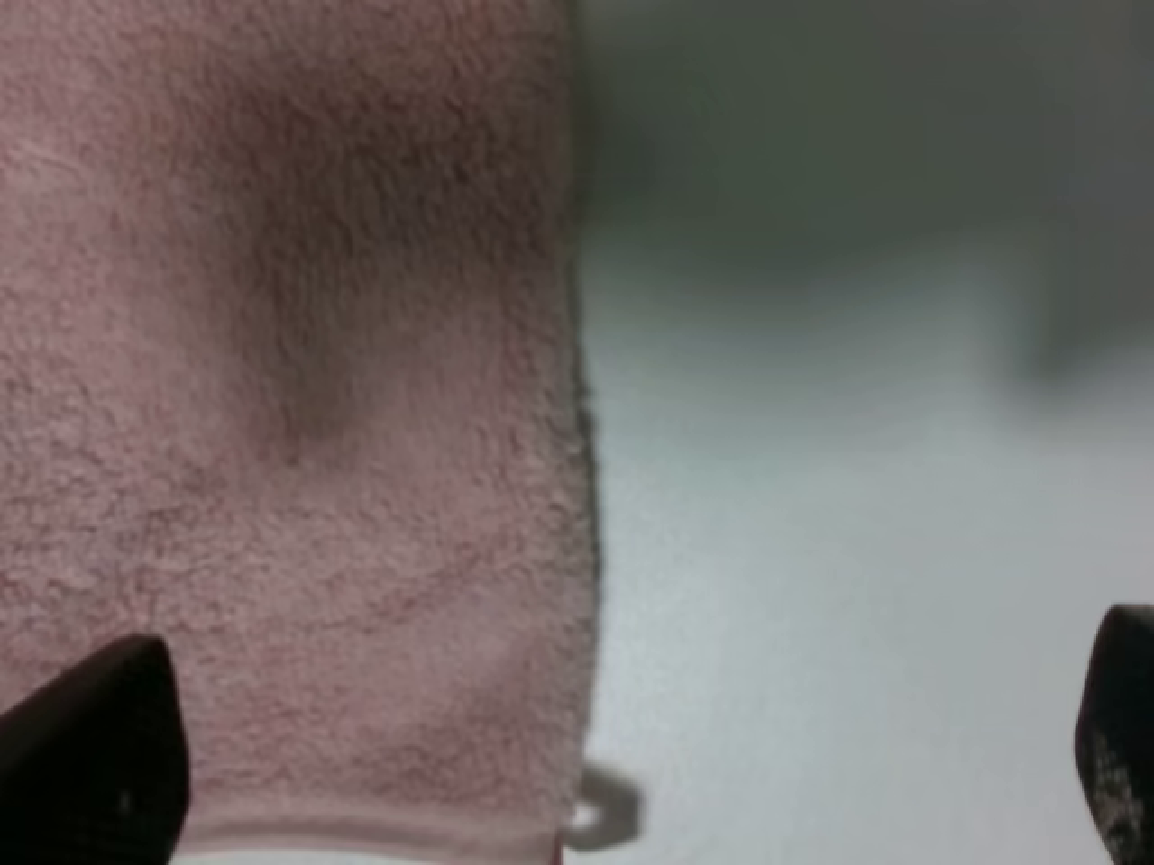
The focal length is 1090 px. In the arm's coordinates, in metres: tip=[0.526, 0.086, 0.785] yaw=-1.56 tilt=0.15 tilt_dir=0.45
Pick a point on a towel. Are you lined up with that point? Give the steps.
Towel: at (294, 458)
Going straight down, the gripper lands at: (626, 545)
Gap right in the image ≈ -0.051 m
Gap up in the image ≈ 0.016 m
Image right, in the arm's axes = (cos(yaw), sin(yaw)) = (cos(-1.56), sin(-1.56)) = (0.011, -1.000)
Image up, in the arm's axes = (-sin(yaw), cos(yaw)) = (1.000, 0.011)
Move = gap right * image right + gap up * image up = -0.051 * (0.011, -1.000) + 0.016 * (1.000, 0.011) = (0.015, 0.051) m
Target = tip + move = (0.526, 0.086) + (0.015, 0.051) = (0.541, 0.137) m
Length of the move = sqrt(0.015^2 + 0.051^2) = 0.053 m
Lined up (within 0.02 m)? 0.053 >= 0.02, so no
